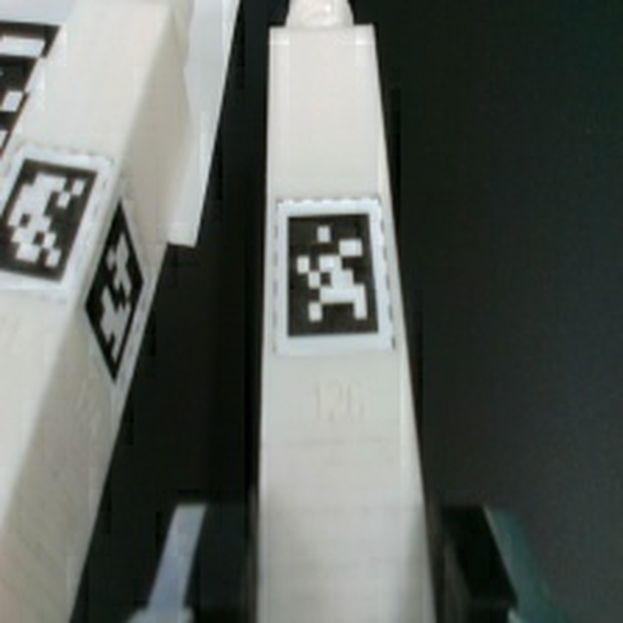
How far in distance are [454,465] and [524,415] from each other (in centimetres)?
2.2

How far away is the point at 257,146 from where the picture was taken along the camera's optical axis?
0.16 metres

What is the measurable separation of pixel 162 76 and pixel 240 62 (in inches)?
1.80

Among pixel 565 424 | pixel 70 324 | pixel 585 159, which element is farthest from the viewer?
pixel 585 159

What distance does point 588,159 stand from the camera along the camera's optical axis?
0.15m

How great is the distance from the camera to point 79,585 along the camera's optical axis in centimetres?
10.6

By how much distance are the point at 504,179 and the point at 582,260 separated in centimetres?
2.8

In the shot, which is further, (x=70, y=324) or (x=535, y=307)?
(x=535, y=307)

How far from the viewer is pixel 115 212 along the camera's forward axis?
0.11 meters

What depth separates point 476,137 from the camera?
0.16m

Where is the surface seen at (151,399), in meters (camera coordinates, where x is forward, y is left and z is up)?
(0.123, 0.046, -0.015)

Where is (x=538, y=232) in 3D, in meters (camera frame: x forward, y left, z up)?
(0.143, -0.072, 0.014)

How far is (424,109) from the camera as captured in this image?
0.536 ft

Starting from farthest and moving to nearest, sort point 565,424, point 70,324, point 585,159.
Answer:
point 585,159
point 565,424
point 70,324

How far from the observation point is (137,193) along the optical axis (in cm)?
12.4

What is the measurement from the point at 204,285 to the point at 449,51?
0.360ft

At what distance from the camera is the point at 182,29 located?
0.496 ft

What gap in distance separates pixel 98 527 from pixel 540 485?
112mm

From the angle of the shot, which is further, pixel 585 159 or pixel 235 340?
pixel 585 159

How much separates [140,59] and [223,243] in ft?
0.13

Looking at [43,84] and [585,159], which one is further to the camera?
[585,159]

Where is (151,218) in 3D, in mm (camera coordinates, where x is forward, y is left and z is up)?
(132, 49, 15)

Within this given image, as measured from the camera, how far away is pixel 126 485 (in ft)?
0.37
